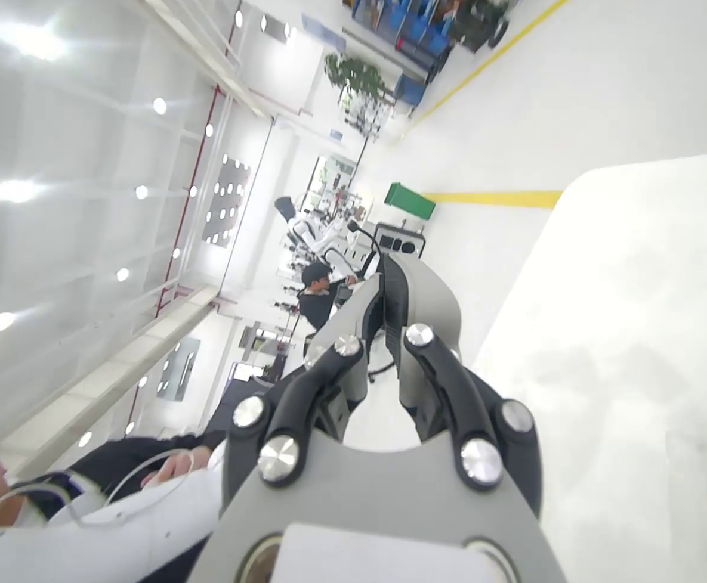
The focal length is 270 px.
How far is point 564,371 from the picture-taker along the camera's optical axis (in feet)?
1.131

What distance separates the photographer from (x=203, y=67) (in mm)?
5459

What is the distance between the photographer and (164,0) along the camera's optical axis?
3884mm

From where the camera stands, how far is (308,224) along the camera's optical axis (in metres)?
2.763

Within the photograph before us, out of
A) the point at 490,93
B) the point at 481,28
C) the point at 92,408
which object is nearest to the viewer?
the point at 490,93

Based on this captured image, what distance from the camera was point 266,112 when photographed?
265.56 inches

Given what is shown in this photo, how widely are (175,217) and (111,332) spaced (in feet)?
9.071

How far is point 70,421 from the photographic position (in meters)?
5.167

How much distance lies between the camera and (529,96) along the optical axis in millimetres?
1654

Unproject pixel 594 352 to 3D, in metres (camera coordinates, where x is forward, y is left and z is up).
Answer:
(0.314, -0.310, -0.077)

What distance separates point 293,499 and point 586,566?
414 mm

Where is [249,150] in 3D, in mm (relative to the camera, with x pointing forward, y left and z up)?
(7059, 2701, 3748)

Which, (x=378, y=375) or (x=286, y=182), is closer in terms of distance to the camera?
(x=378, y=375)

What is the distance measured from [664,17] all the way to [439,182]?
1.821 m

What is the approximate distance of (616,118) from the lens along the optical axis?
1.018 meters

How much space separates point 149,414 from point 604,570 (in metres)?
9.177

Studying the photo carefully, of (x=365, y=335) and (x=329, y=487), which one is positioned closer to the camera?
(x=329, y=487)

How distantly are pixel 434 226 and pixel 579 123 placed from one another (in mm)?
1364

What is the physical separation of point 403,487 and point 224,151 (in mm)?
8574

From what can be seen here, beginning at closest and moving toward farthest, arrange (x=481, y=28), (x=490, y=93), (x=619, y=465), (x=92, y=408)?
(x=619, y=465)
(x=490, y=93)
(x=481, y=28)
(x=92, y=408)

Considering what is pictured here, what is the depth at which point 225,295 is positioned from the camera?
7911 millimetres

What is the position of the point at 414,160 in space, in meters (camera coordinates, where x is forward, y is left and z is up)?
(3.778, -0.941, 1.996)
